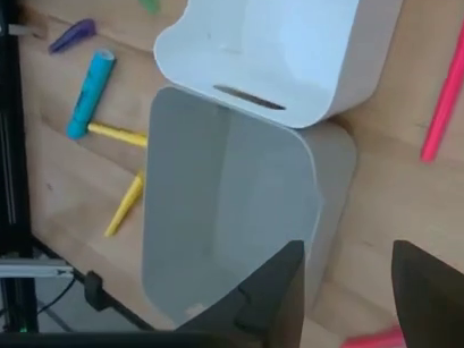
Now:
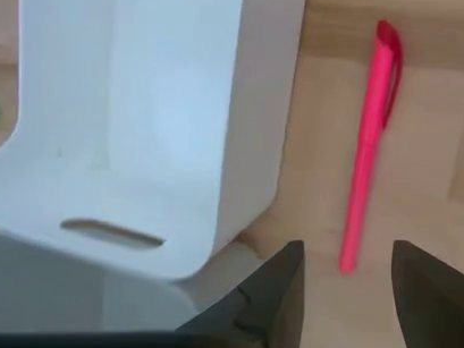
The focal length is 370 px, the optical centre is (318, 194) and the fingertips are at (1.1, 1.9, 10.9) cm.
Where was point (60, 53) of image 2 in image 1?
out of view
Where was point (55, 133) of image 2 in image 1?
[209, 18]
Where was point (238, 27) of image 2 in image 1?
out of view
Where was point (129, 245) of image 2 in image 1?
[261, 105]
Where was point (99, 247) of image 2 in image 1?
[240, 102]
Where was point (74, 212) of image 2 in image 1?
[221, 80]
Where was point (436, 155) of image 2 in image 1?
out of view
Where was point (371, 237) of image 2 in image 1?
[454, 133]
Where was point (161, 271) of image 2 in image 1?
[283, 122]
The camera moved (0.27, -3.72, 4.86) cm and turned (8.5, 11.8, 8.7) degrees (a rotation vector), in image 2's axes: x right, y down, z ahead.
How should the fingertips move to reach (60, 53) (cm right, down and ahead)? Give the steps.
In image 1: out of view, so can't triangulate
Depth by eye ≈ 20.7 cm
Right of the camera ≈ -14.6 cm
Down from the camera ≈ -8.0 cm
From the fingertips = (right, down, depth) − fingertips = (-14.6, -8.0, 20.7) − (1.1, 1.9, 10.9) = (-15.7, -9.9, 9.8) cm
Between the fingers? no
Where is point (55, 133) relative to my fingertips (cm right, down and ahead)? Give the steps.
In image 1: (209, 18)
Lens distortion: small
Corrected for the turn = (209, 18) rotated by (-8.5, -11.8, -8.7) degrees = (106, 93)
Shift in x = 106 − 55 = 51 px
Pixels from centre = 106 − 318 = -212 px
Depth = (focal length × move right − pixels from centre × move ahead) ÷ shift = (370 × 0.27 − (-212) × 4.86) ÷ 51 = (99.9 − (-1030.32)) ÷ 51 = 1130.22 ÷ 51 = 22.2 cm
Right of the camera ≈ -16.0 cm
Down from the camera ≈ -3.7 cm
From the fingertips = (right, down, depth) − fingertips = (-16.0, -3.7, 22.2) − (1.1, 1.9, 10.9) = (-17.1, -5.6, 11.3) cm
Between the fingers? no
